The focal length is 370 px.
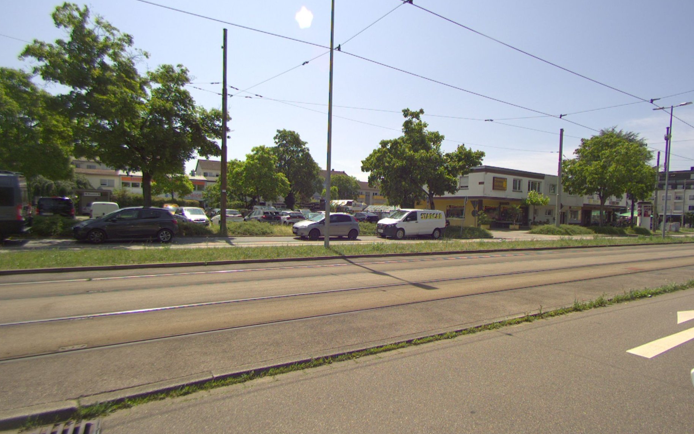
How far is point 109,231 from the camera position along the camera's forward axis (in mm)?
15501

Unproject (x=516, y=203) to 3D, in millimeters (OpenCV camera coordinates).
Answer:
(19099, -1482, 42002)

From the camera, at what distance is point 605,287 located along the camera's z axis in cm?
810

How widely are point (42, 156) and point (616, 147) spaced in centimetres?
5666

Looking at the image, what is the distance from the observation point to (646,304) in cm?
677

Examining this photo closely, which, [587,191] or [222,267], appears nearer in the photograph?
[222,267]

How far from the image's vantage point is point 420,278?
881 cm

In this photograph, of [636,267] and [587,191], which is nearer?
[636,267]

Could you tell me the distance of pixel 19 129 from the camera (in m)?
32.6

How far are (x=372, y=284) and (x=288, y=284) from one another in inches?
68.8

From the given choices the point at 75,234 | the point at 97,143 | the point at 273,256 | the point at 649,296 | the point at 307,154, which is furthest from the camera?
the point at 307,154

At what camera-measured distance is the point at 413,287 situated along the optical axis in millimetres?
7560

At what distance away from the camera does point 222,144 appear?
67.9 feet

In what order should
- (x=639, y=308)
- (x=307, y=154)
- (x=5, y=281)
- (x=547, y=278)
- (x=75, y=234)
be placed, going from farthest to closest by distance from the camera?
(x=307, y=154) → (x=75, y=234) → (x=547, y=278) → (x=5, y=281) → (x=639, y=308)

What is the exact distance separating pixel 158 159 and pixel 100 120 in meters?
2.99

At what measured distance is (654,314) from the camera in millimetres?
6015

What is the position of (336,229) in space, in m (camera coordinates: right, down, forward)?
(-0.61, 0.69, 21.31)

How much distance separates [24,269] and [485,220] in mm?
40905

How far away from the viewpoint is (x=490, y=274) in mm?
9489

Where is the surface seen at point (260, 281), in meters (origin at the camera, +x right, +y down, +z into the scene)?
(-1.72, 1.25, 7.41)

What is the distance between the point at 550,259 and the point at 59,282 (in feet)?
45.2

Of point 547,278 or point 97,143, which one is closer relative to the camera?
point 547,278

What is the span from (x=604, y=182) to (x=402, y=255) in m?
42.4
